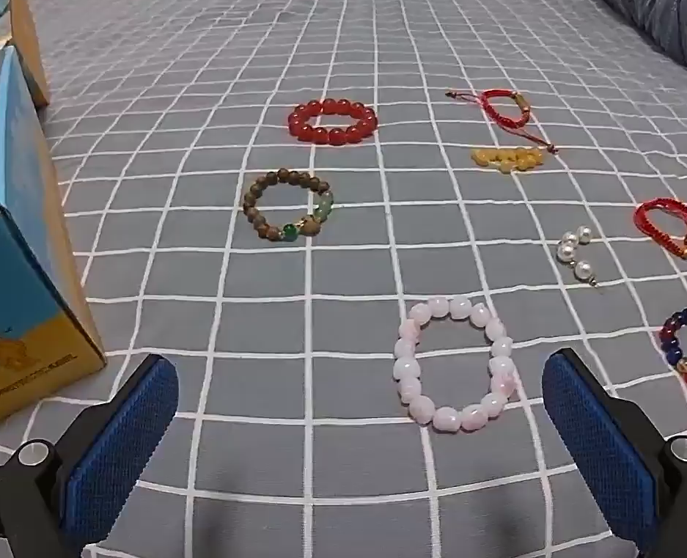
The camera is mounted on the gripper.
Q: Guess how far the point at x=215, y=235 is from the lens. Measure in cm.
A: Approx. 28 centimeters
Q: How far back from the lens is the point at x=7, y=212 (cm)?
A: Approx. 13 centimeters
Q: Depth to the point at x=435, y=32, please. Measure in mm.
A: Approx. 558 millimeters
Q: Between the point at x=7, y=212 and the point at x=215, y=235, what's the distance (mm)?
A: Approx. 149 millimeters
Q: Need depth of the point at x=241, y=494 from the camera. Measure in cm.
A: Approx. 17 centimeters
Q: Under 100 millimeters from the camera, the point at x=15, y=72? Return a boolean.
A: False
